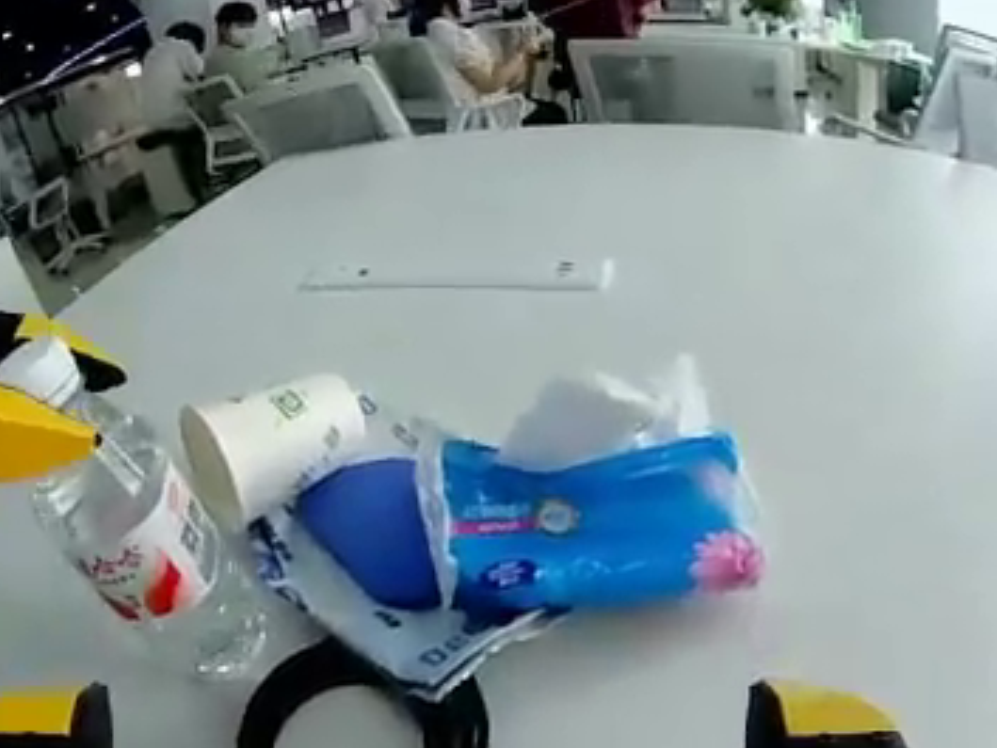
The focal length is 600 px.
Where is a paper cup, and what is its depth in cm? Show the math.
Location: (261, 444)
Opposite edges: (263, 391), (290, 497)
Span in pixels = √((290 - 263)² + (497 - 391)²) = 109 px
Actual span ≈ 5.6 cm
Depth = focal length · actual span / span in pixels = 600 · 5.6 / 109 = 30.8 cm
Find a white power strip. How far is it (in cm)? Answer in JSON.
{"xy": [543, 275], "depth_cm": 50.9}
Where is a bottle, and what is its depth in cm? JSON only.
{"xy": [117, 512], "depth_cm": 19.8}
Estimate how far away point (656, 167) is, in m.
0.69
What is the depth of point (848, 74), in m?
2.31
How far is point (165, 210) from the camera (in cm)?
371.9
